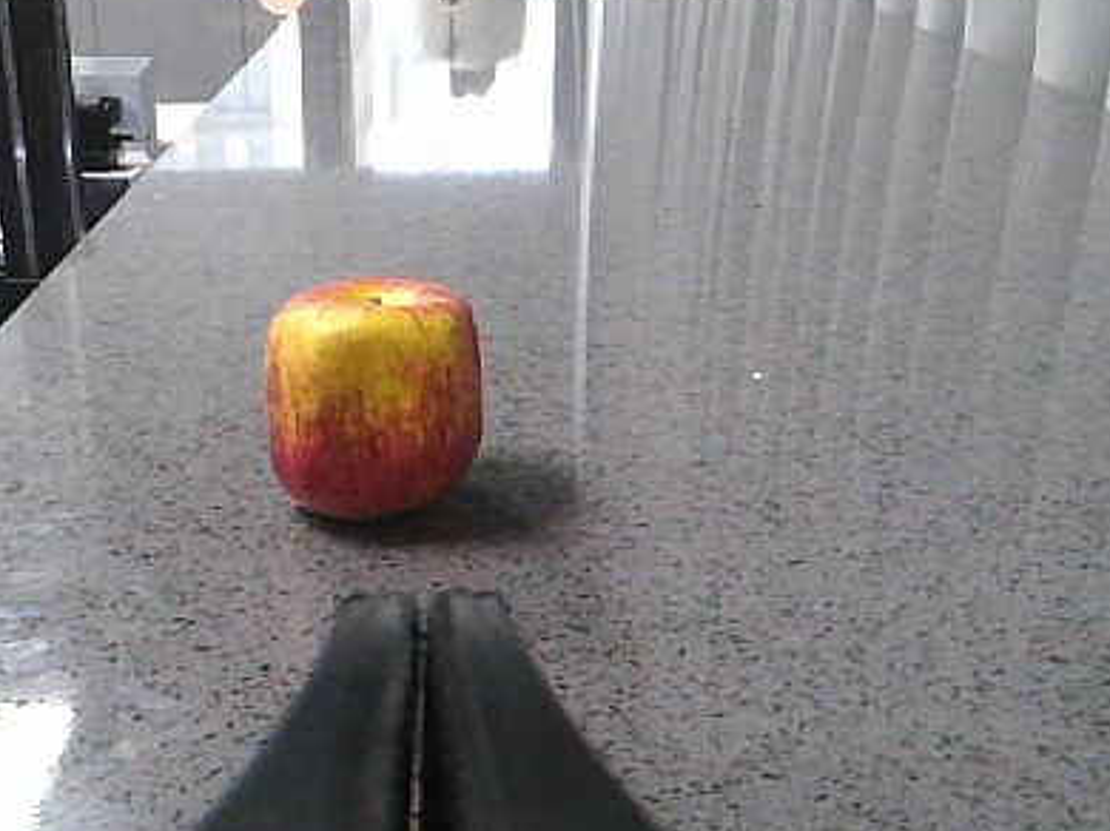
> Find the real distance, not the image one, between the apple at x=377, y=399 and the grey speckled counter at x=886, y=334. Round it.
Approximately 27 centimeters
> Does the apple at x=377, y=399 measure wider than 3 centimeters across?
Yes
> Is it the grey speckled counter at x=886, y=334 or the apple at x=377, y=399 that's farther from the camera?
The grey speckled counter
